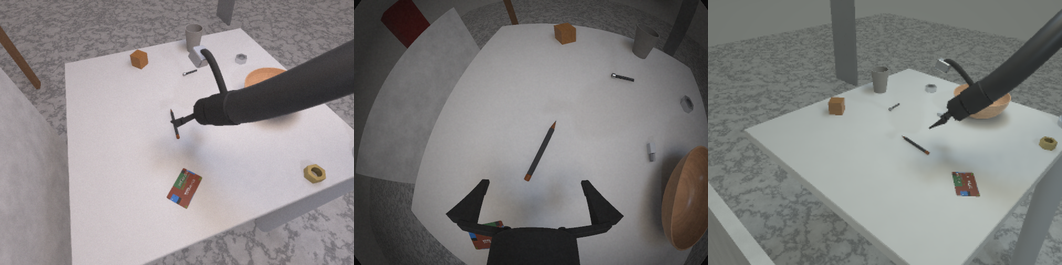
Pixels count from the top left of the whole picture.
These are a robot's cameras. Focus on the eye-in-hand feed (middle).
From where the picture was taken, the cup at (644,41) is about 190 millimeters away.
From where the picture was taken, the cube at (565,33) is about 272 millimeters away.
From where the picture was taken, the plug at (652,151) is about 166 millimeters away.
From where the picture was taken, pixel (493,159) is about 237 millimeters away.
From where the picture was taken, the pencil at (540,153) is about 215 millimeters away.
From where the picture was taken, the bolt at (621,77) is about 230 millimeters away.
